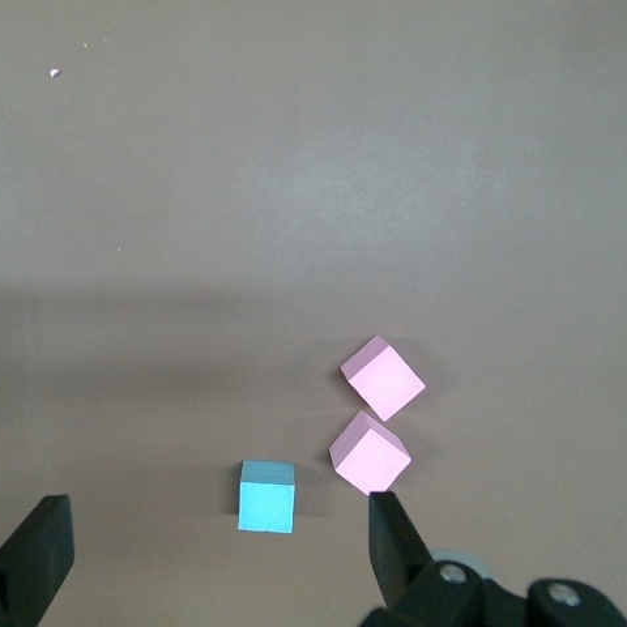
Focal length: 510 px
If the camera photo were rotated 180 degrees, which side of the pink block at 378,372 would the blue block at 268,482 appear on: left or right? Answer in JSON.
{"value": "right"}
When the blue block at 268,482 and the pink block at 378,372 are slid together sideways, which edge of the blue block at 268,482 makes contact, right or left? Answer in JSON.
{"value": "right"}
